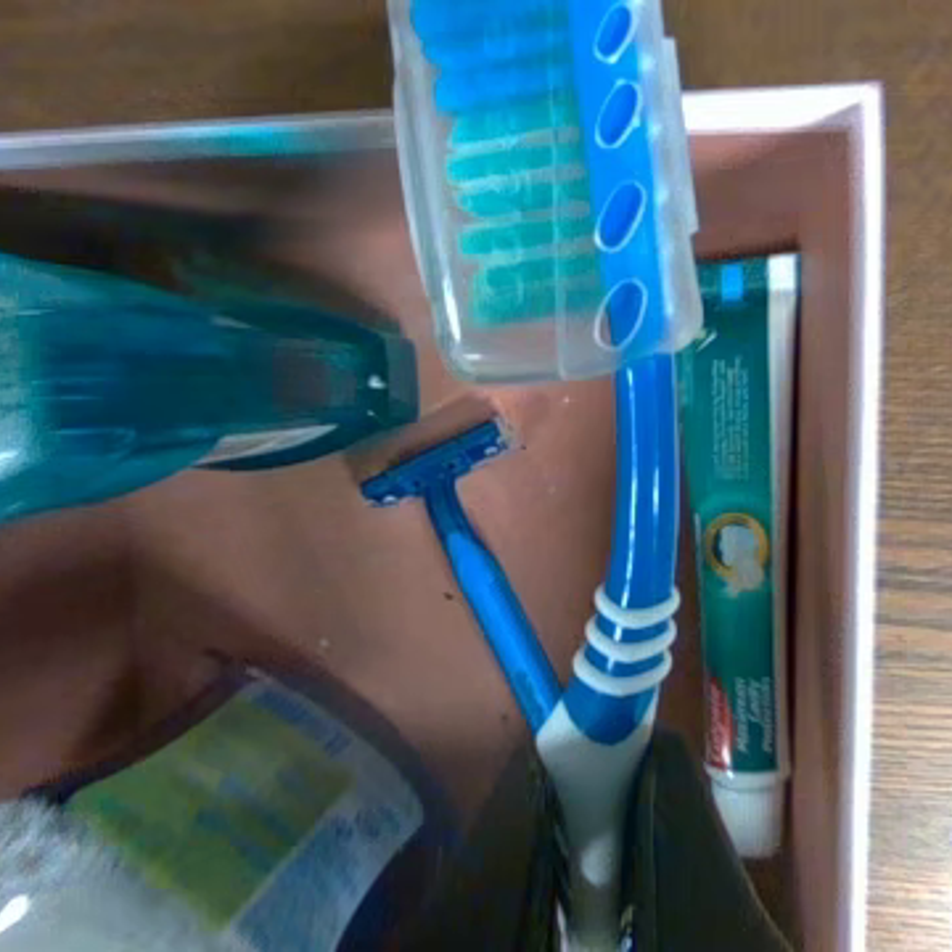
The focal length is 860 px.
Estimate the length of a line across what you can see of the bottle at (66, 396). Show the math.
True size ≈ 3.2 cm
Endpoints: (62, 269), (70, 504)
Apparent size = √((70 - 62)² + (504 - 269)²) = 235 px
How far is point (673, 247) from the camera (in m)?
0.091
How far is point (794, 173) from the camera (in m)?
0.161
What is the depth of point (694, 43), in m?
0.218
